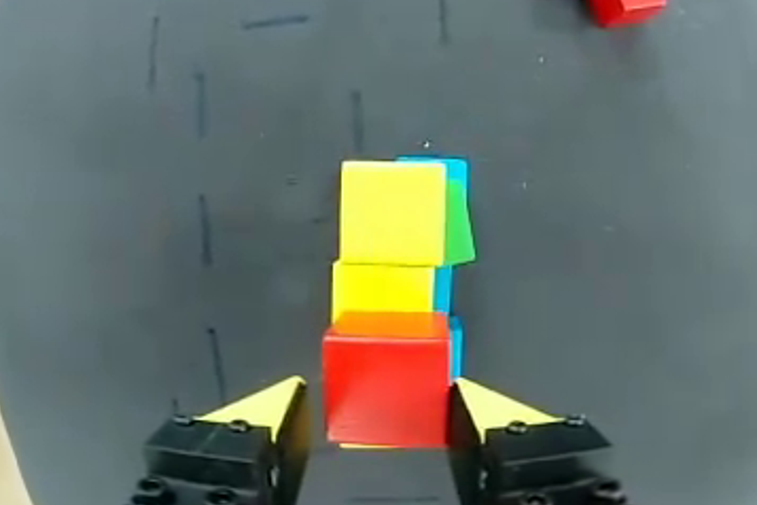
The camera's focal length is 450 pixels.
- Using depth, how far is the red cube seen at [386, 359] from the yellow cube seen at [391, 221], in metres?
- roughly 0.044 m
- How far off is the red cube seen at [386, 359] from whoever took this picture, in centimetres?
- roughly 9.9 cm
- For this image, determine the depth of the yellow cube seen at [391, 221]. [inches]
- roughly 5.1 in
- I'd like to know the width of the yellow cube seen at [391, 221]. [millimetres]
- roughly 30 mm
